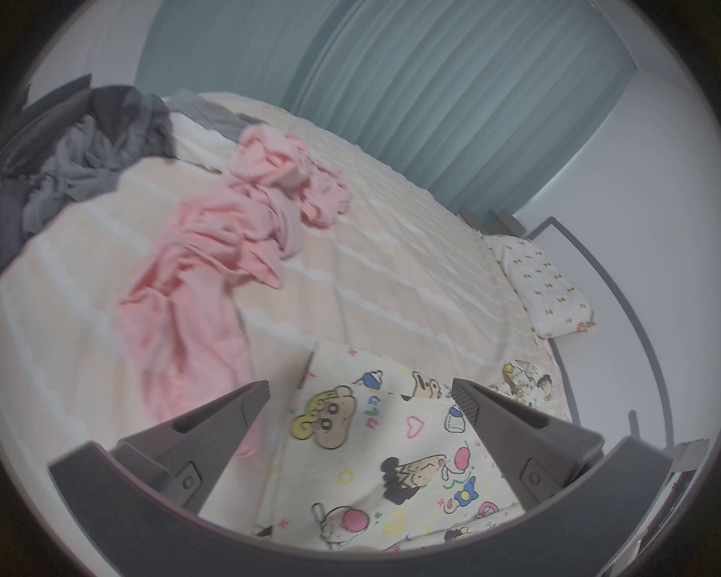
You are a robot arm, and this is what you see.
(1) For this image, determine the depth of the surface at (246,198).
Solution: 14.5 cm
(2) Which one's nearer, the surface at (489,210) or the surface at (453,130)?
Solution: the surface at (453,130)
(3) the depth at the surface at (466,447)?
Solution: 15.8 cm
